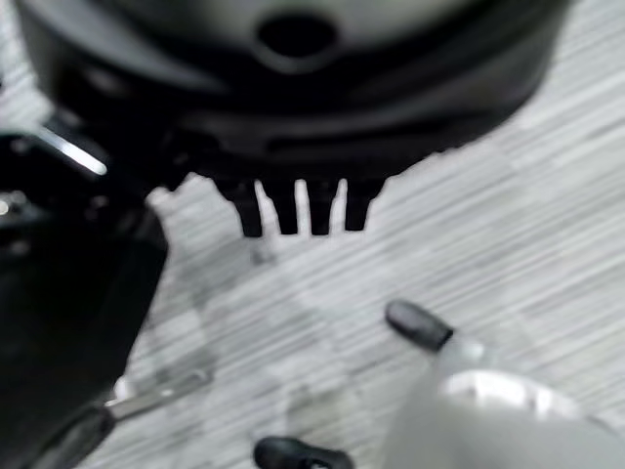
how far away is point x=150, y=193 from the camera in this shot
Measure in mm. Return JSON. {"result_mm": 66}
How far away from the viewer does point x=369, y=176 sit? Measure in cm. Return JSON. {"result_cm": 7.9}
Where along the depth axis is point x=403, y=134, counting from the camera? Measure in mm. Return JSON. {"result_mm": 58}
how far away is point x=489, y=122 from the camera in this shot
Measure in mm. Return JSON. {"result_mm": 68}
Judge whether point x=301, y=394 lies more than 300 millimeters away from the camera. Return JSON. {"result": true}
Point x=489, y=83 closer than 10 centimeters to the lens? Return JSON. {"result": true}
